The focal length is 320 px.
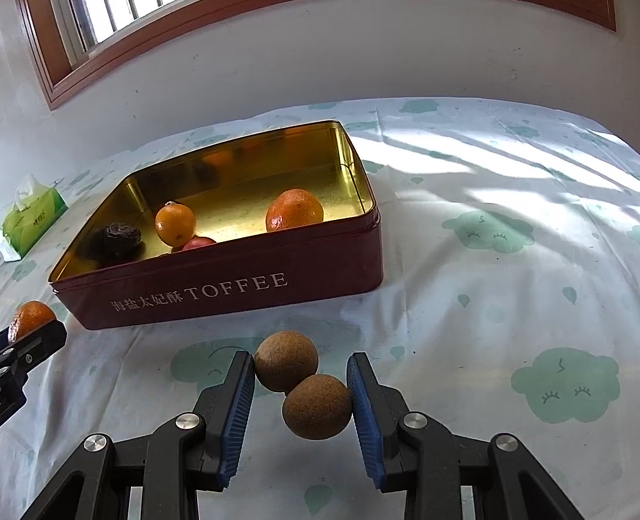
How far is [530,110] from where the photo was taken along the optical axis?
1.324 feet

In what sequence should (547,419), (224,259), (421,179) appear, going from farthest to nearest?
(421,179) > (224,259) > (547,419)

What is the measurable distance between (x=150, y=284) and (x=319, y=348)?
4.13 inches

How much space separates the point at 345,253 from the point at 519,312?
104 millimetres

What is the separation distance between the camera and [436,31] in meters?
0.47

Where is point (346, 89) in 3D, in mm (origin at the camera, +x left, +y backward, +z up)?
(-59, -587, 353)

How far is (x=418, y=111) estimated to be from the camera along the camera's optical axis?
0.42 m

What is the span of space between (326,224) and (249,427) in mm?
103

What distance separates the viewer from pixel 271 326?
172 mm

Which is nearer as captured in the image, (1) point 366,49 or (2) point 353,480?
(2) point 353,480

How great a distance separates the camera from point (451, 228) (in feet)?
0.69

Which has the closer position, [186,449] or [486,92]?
[186,449]

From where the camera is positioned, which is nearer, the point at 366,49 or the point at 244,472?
the point at 244,472

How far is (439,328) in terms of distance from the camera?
0.501ft

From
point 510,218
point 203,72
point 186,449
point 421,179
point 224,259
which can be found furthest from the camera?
point 203,72

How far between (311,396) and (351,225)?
85 millimetres

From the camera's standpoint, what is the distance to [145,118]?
0.67 metres

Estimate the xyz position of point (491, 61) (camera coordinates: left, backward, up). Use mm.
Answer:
(-354, -480, 407)

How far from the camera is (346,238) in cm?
15.6

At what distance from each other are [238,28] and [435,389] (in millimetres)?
706

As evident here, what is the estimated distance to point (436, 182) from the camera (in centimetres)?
26.2

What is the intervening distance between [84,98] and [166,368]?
917mm

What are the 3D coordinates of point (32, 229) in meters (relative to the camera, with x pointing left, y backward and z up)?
(0.453, -0.346, 0.059)
